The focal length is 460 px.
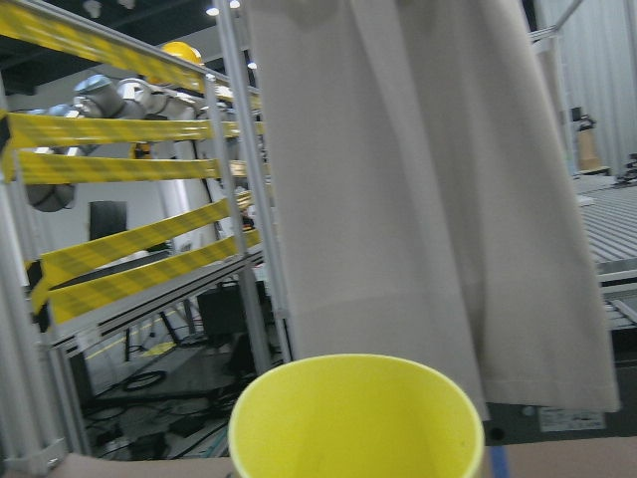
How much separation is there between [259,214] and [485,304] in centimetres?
48.5

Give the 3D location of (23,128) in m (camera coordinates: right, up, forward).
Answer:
(-0.775, 0.294, 1.208)

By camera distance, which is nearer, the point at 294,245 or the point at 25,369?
the point at 25,369

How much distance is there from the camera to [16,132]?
118.1 centimetres

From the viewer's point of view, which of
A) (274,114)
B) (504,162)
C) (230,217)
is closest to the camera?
(504,162)

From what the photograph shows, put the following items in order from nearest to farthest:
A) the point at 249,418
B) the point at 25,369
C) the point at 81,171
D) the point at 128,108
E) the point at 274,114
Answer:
the point at 249,418
the point at 25,369
the point at 274,114
the point at 81,171
the point at 128,108

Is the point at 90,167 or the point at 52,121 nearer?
the point at 52,121

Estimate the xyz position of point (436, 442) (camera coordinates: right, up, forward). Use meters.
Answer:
(0.039, -0.066, 0.151)

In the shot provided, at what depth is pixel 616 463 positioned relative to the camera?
282 millimetres

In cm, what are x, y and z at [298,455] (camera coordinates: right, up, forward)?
(-0.7, -7.6, 16.3)

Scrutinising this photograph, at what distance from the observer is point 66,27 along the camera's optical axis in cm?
127.1

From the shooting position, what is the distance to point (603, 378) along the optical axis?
77.7cm

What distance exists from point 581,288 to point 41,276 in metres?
1.19

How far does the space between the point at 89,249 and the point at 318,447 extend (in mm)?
1371

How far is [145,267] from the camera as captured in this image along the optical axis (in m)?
1.60

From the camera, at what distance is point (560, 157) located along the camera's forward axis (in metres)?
0.75

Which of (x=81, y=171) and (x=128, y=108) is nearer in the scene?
(x=81, y=171)

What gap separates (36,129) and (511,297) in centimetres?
125.3

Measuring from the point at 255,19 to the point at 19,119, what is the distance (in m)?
0.73

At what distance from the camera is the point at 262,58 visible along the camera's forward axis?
90.3cm

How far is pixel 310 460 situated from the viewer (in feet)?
0.54

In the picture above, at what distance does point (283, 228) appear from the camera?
937mm

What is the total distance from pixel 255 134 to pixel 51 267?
69.0 centimetres
